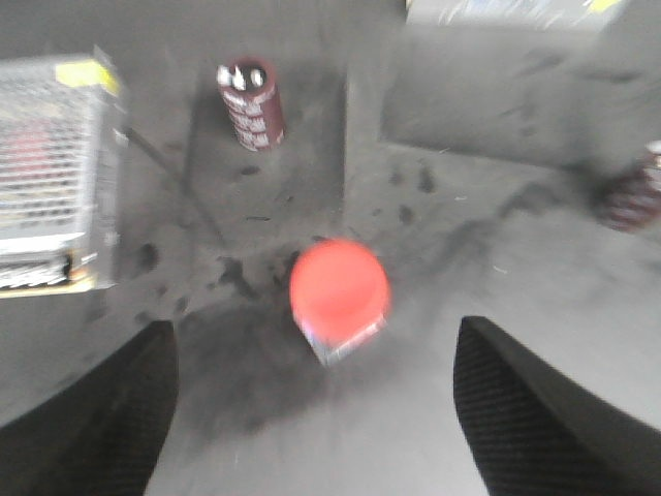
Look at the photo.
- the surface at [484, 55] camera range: 328 mm
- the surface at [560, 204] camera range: 291 mm
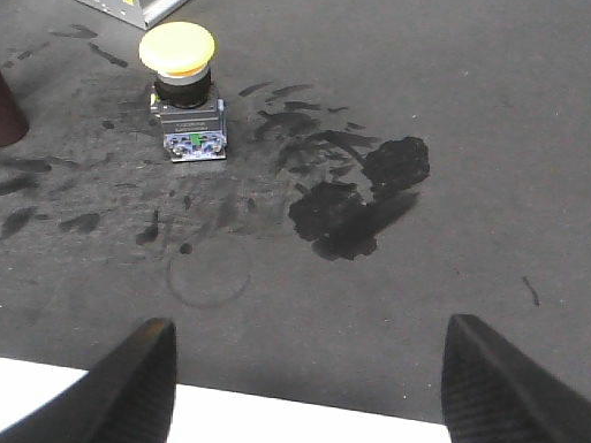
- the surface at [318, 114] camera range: 374 mm
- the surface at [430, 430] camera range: 230 mm
